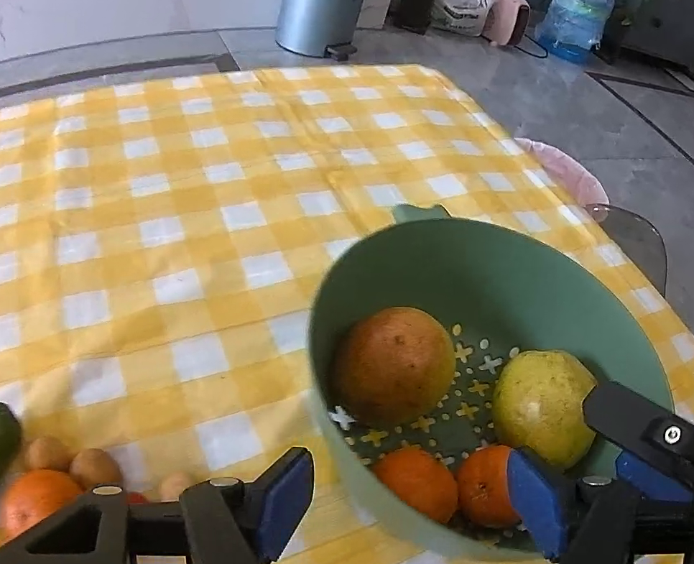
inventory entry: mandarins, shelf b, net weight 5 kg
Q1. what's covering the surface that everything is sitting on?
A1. it's covered with a yellow and white checkered tablecloth.

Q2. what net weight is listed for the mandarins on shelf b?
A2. the listed net weight is 5 kg.

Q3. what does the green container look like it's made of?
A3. plastic, by the look of it

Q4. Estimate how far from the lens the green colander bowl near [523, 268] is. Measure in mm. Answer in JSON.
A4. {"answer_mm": 319}

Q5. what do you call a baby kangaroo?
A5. a joey

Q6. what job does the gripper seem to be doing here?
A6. sorting fruit with a basket

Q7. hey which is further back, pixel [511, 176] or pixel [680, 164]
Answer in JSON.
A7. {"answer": "pixel [680, 164]"}

